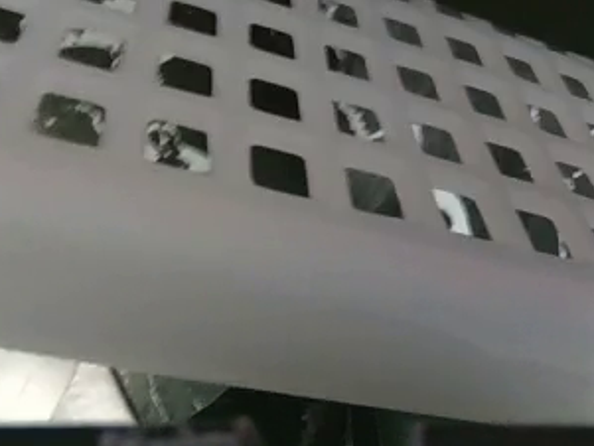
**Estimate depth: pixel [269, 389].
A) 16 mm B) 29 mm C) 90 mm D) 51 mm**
C) 90 mm

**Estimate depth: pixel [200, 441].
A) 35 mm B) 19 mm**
A) 35 mm

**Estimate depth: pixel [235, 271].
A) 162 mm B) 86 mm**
B) 86 mm

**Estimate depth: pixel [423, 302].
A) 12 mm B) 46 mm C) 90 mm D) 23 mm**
C) 90 mm

